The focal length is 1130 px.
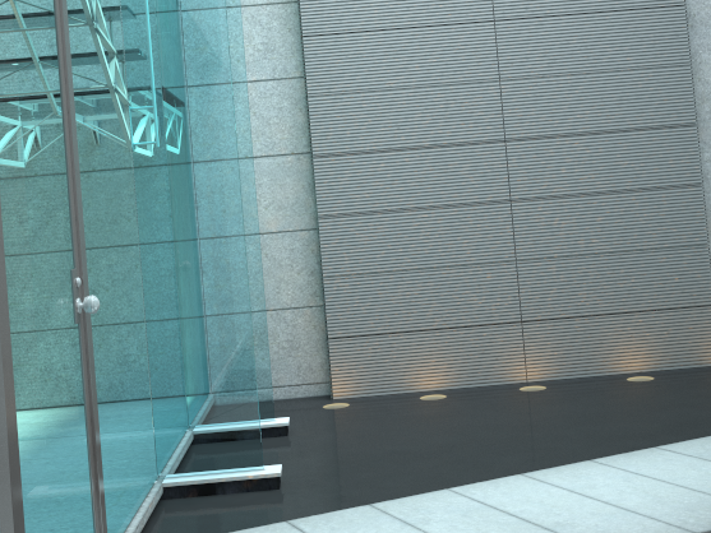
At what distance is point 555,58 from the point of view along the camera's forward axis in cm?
576

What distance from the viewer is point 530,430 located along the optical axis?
15.4 ft

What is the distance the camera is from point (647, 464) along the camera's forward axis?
12.2 feet

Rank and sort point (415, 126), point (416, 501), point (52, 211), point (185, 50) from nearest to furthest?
point (52, 211) < point (416, 501) < point (185, 50) < point (415, 126)

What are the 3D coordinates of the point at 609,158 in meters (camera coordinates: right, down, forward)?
(1.31, -0.56, 5.81)

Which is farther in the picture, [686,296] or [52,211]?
[686,296]

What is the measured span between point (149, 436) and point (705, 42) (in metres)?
3.71

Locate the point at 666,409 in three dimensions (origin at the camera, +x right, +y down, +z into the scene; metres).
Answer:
(1.31, 0.60, 4.87)

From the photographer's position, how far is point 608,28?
18.9 feet

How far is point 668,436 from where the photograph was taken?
172 inches

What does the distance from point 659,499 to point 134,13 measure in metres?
2.39

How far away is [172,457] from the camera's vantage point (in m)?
4.09

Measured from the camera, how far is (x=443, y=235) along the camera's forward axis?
19.0 feet

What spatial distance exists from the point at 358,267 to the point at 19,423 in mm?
3493

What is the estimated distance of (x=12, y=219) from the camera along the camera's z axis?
7.97 ft

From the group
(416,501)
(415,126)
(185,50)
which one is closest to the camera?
(416,501)

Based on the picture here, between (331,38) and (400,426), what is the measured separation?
6.65ft

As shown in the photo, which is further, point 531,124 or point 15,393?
point 531,124

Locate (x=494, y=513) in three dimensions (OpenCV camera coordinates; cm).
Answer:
(40, 70, 331)

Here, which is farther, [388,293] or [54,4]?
[388,293]

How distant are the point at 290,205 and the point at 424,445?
5.99 ft

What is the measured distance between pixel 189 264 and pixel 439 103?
7.08 ft

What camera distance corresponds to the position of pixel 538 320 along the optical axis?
5.84m
